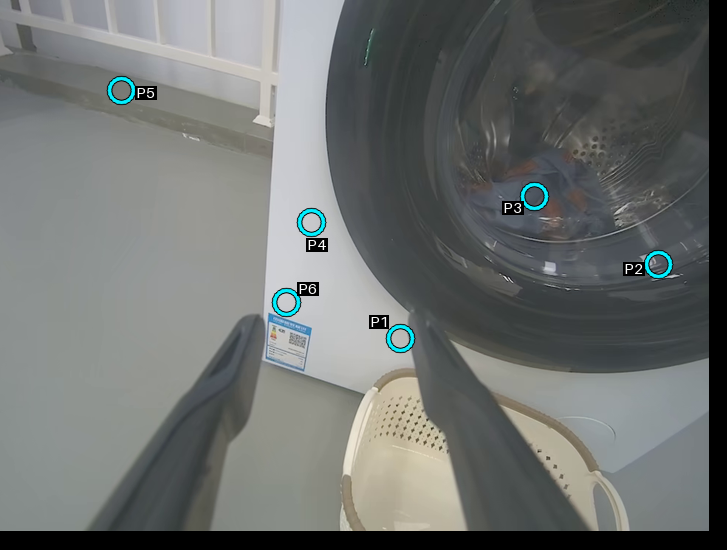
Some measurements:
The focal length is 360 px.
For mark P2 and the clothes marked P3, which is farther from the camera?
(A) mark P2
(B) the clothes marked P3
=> (B)
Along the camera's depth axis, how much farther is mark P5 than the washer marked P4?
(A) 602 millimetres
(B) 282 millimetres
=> (A)
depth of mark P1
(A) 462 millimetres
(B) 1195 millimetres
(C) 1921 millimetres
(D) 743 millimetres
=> (A)
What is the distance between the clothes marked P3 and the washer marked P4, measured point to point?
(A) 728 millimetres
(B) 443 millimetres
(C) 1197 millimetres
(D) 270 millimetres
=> (D)
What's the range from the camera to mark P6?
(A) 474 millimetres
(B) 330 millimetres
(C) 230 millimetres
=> (A)
